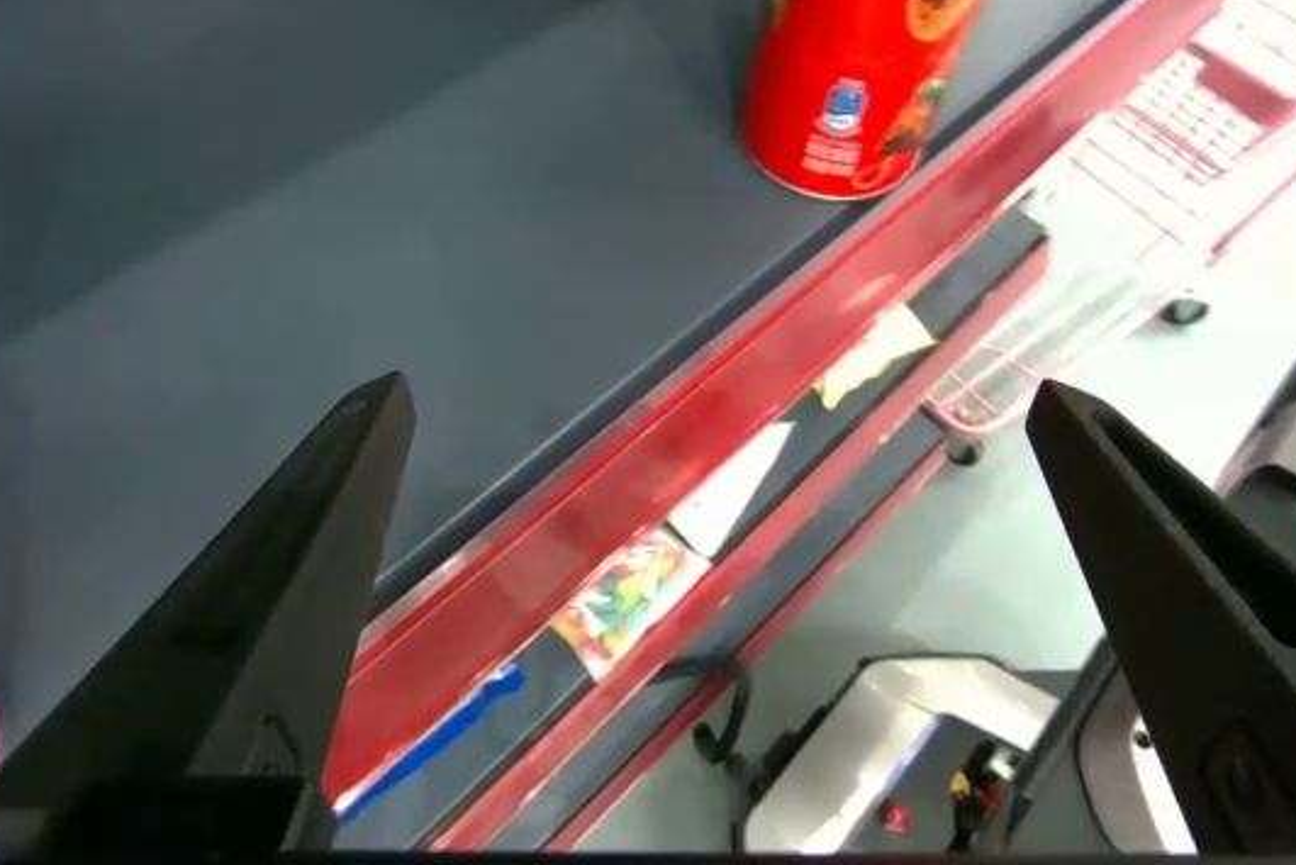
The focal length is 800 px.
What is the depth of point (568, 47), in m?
0.31
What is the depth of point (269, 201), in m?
0.27
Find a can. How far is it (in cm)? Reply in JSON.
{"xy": [858, 47], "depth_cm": 23.4}
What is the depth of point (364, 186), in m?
0.27
